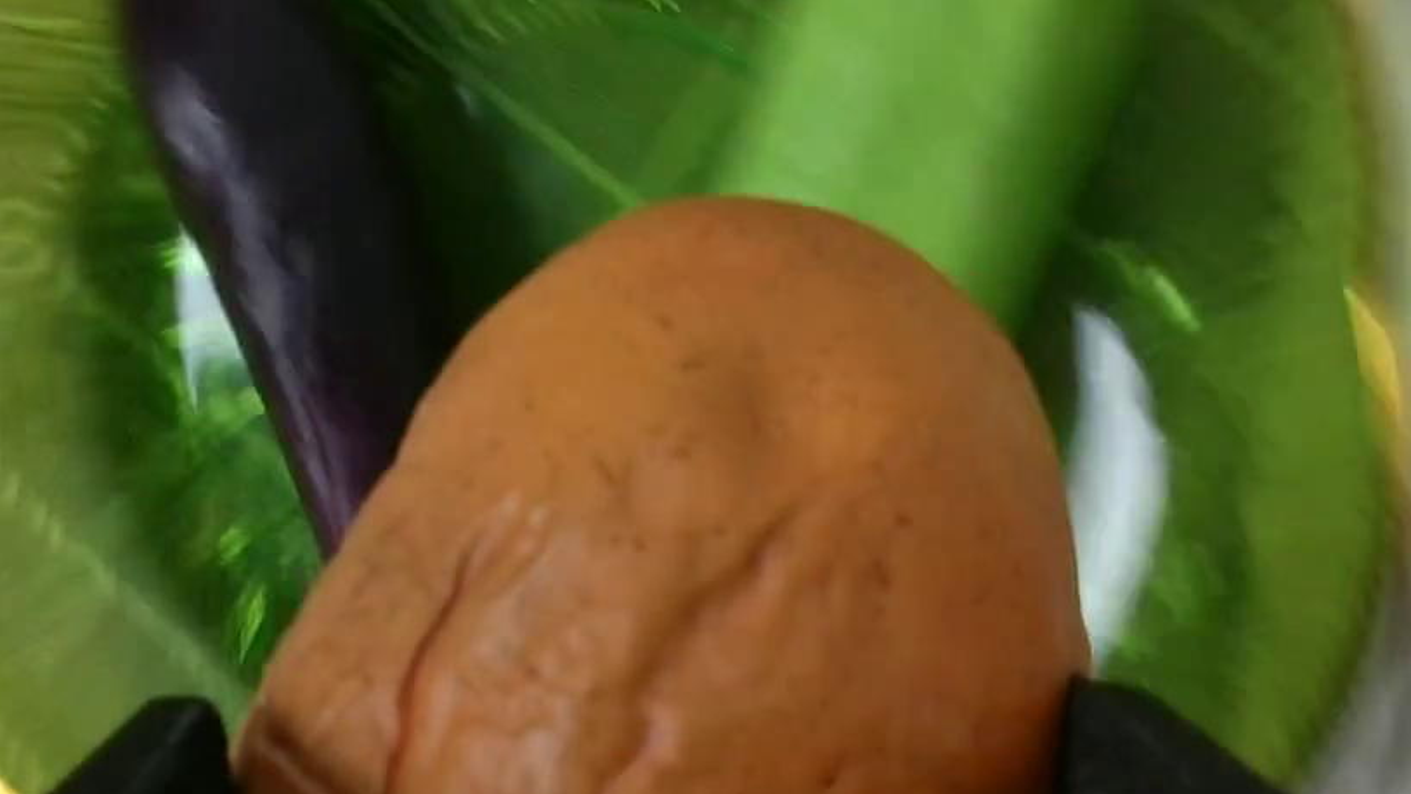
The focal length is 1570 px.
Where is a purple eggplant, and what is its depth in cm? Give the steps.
Location: (286, 179)
Edge pixels: (208, 264), (406, 181)
Size in the image = sqrt((406 - 208)**2 + (264 - 181)**2) = 215 px
Real size ~ 3.7 cm
Depth = focal length * real size / size in the image = 1570 * 3.7 / 215 = 27.0 cm
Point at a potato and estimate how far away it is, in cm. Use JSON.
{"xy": [649, 734], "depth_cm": 9.6}
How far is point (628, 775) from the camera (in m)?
0.095
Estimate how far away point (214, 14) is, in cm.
27.1
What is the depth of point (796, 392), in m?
0.105
